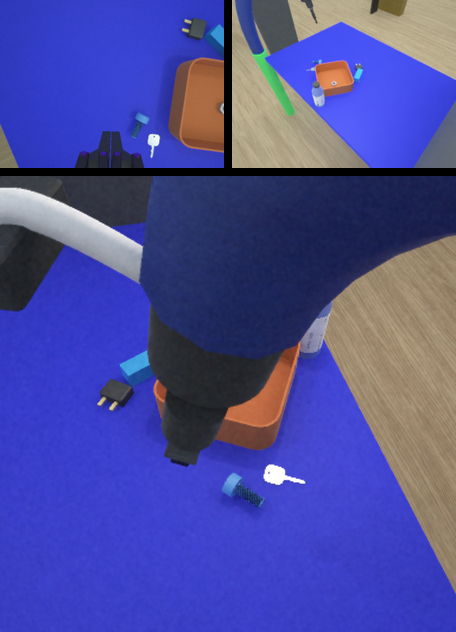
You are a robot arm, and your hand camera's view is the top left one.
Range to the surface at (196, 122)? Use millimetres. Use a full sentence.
Seen from the camera, the surface at (196, 122) lies at a depth of 409 millimetres.
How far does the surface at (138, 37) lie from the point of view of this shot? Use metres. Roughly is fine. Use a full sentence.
From the viewpoint of this photo, the surface at (138, 37) is 0.41 metres away.
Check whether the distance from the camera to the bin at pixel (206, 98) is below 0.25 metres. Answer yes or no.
No
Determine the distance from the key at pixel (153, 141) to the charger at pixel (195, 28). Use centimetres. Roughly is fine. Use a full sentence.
The straight-line distance between the key at pixel (153, 141) and the charger at pixel (195, 28) is 29 centimetres.
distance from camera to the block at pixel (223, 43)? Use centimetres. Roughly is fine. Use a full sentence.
Measured from the camera, the block at pixel (223, 43) is 38 centimetres away.
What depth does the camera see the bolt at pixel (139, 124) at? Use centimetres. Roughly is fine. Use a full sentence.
Measured from the camera, the bolt at pixel (139, 124) is 39 centimetres away.
